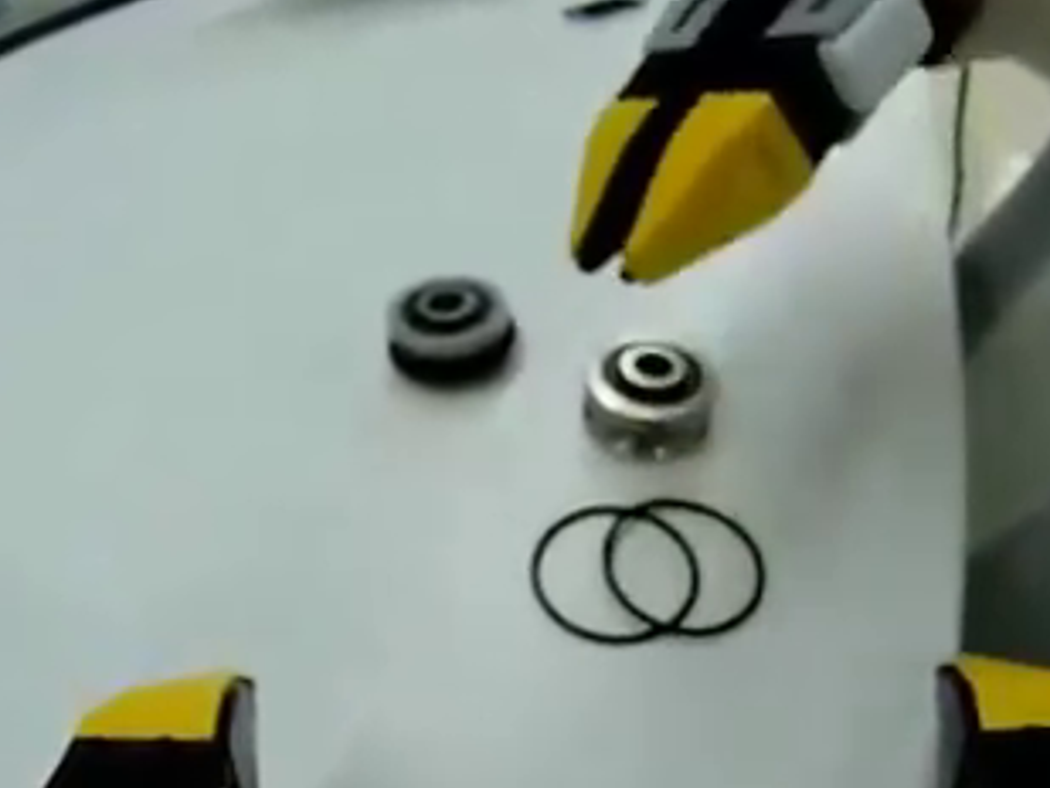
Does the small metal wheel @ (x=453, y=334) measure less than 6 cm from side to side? yes
